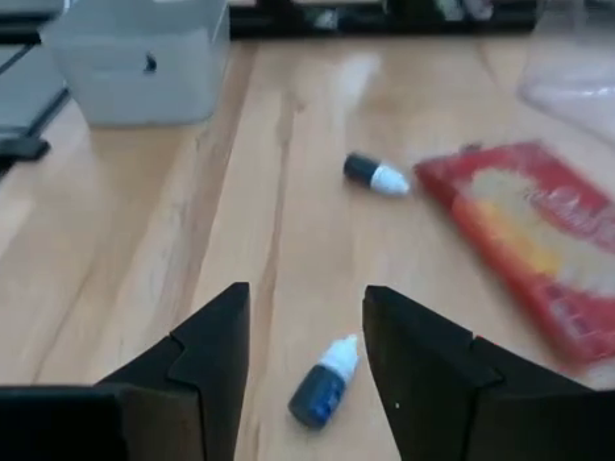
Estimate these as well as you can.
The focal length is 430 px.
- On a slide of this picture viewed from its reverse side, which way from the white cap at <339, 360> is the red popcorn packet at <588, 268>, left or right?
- Left.
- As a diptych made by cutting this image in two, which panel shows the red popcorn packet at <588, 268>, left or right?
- Right.
